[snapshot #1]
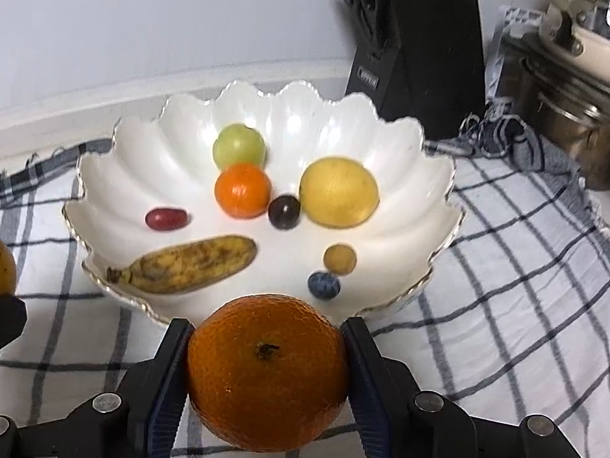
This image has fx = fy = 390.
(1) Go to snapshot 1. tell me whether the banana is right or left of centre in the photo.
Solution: Left.
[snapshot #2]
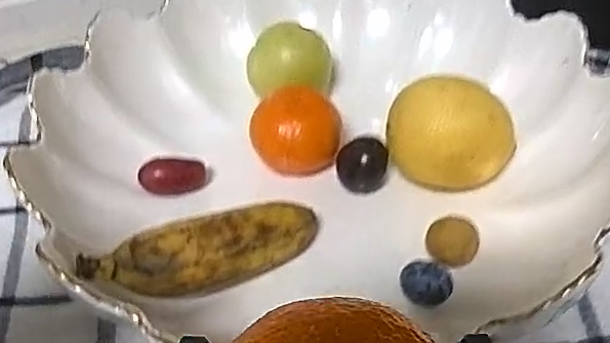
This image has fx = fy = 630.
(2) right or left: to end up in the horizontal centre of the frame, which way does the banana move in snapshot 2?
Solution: Right.
